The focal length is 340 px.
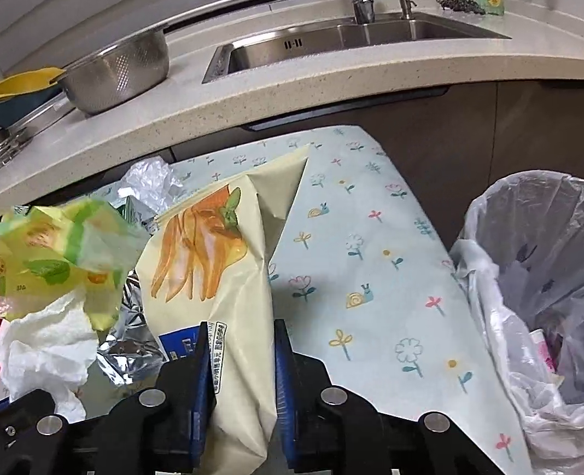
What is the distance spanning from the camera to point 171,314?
5.58 inches

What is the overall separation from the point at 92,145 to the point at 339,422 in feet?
1.547

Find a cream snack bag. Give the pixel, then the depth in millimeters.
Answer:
(220, 275), 123 millimeters

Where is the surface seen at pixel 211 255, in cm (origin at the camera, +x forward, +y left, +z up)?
(13.1, 3.1, -0.7)

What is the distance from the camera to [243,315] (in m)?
0.106

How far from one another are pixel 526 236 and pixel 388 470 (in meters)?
0.353

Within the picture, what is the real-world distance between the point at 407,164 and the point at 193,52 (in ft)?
2.212

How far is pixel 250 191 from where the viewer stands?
0.123 metres

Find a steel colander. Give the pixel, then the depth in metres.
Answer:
(116, 67), 0.501 metres

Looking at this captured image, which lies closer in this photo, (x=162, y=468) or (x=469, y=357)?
(x=162, y=468)

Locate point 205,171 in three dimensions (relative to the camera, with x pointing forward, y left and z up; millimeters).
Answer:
(399, 104, 82)

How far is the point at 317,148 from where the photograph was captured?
1.247ft

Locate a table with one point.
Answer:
(356,318)

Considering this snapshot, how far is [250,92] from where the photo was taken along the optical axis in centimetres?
39.2

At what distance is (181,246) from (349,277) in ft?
0.410

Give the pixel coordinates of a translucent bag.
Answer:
[579,297]

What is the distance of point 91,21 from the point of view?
0.731 m

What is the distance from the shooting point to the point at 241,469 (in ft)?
0.265

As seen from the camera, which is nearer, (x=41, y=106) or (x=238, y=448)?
(x=238, y=448)

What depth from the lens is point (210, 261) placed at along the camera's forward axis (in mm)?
131

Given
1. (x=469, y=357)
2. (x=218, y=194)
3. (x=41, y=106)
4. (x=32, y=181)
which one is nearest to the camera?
(x=218, y=194)
